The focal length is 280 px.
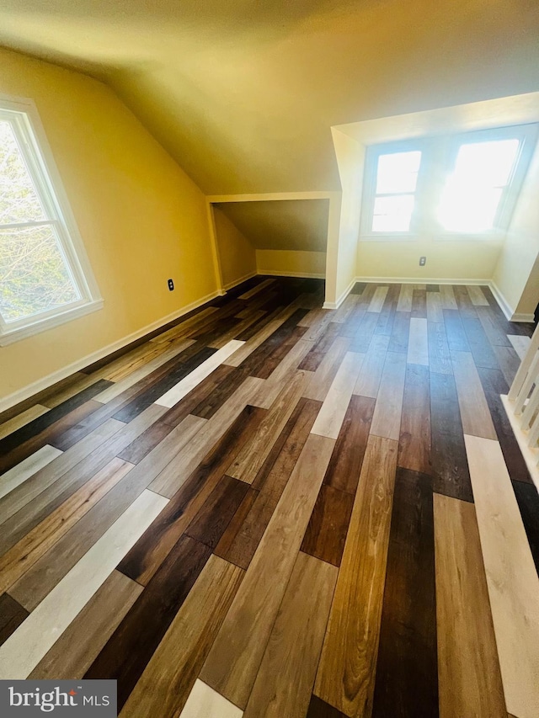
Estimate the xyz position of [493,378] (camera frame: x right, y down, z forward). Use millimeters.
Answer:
(1608, 139, 2047)

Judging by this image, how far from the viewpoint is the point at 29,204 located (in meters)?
1.97

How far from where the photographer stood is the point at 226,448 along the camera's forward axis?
1608 millimetres

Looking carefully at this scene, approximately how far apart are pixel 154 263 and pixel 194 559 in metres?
2.71

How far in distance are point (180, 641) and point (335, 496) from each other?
77 cm

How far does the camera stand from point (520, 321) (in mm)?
2795

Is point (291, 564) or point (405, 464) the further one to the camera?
point (405, 464)

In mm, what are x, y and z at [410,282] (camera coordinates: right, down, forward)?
(2024, -1100, 4086)

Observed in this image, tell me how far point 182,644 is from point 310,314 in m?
2.89

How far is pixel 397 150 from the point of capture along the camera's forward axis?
3.44m

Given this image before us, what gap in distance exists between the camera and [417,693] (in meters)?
0.79

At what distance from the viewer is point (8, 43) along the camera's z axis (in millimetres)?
1600

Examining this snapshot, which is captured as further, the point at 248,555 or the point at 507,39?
the point at 507,39

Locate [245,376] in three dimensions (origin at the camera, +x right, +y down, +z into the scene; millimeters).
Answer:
(-189, 139, 2238)

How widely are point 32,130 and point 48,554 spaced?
2486 mm

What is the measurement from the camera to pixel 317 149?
2400 millimetres

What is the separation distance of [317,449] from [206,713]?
3.33ft

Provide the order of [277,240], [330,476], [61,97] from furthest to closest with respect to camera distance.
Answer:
[277,240]
[61,97]
[330,476]

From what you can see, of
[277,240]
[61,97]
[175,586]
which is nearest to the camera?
[175,586]

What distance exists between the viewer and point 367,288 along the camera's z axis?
400 centimetres

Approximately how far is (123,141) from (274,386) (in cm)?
247

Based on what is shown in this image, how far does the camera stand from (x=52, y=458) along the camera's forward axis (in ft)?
5.29

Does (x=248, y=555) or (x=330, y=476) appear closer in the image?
(x=248, y=555)
